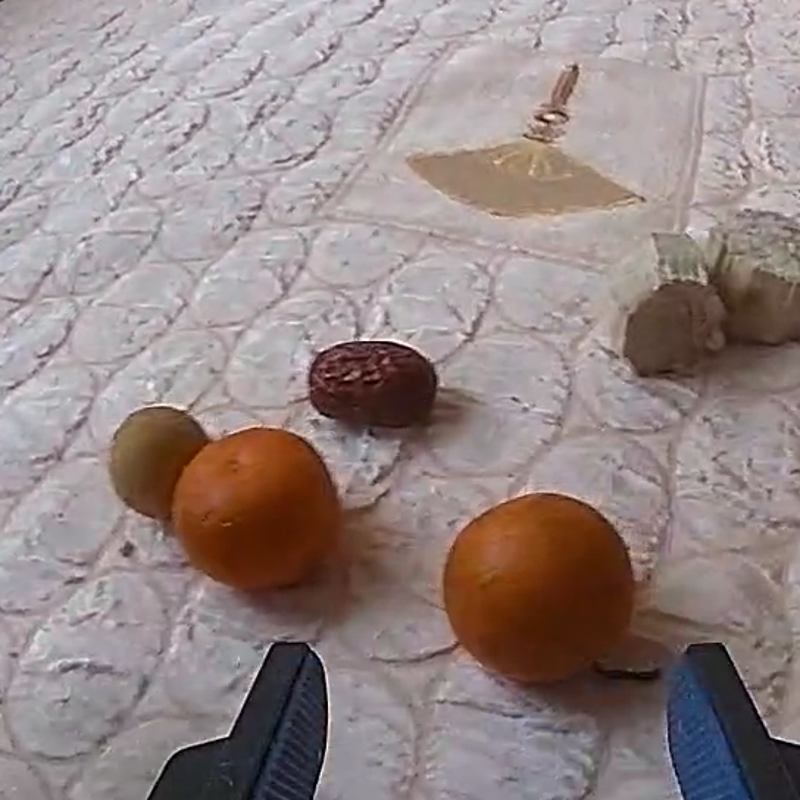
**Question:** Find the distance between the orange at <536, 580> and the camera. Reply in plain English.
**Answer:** Seen from the camera, the orange at <536, 580> lies at a depth of 14.0 cm.

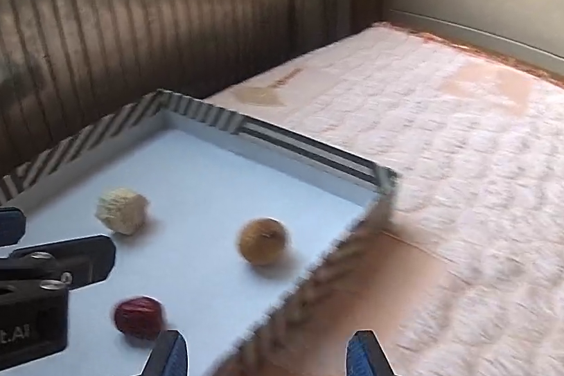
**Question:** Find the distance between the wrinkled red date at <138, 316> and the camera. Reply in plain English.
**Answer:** Seen from the camera, the wrinkled red date at <138, 316> lies at a depth of 20.2 cm.

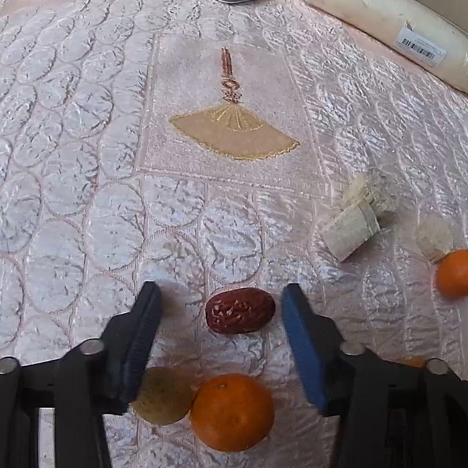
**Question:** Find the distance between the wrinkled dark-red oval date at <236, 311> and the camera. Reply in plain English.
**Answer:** Seen from the camera, the wrinkled dark-red oval date at <236, 311> lies at a depth of 11.4 cm.

